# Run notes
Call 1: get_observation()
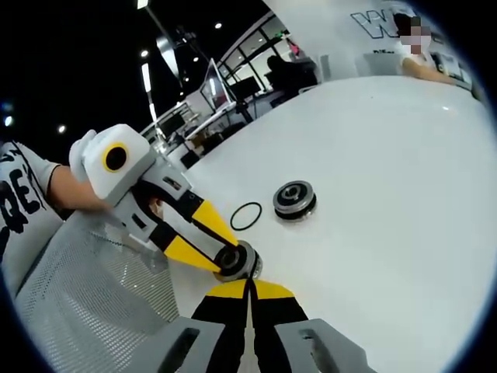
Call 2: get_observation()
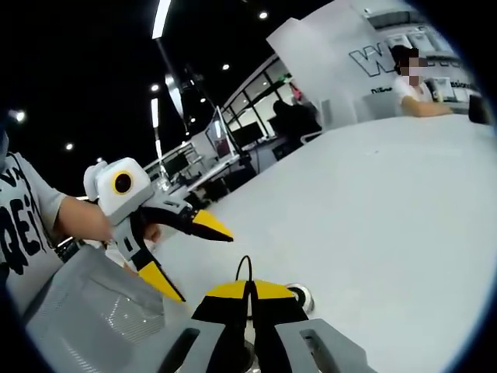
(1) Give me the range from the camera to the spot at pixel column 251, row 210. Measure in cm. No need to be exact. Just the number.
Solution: 41
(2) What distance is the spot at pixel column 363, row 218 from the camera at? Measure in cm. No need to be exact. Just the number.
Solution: 19
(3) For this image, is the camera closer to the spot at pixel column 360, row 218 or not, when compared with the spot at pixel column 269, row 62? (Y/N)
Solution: Y.
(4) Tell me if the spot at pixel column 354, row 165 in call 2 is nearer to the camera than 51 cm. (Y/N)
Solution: Y.
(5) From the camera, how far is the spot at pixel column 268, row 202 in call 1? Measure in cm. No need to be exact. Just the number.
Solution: 20
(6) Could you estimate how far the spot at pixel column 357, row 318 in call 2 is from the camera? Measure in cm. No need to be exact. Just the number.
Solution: 9
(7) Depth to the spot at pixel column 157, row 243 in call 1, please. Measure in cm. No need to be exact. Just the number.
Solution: 13
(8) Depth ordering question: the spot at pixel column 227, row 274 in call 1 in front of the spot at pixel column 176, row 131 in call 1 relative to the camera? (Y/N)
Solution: Y.
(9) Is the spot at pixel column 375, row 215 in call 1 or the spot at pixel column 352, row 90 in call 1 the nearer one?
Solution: spot at pixel column 375, row 215 in call 1
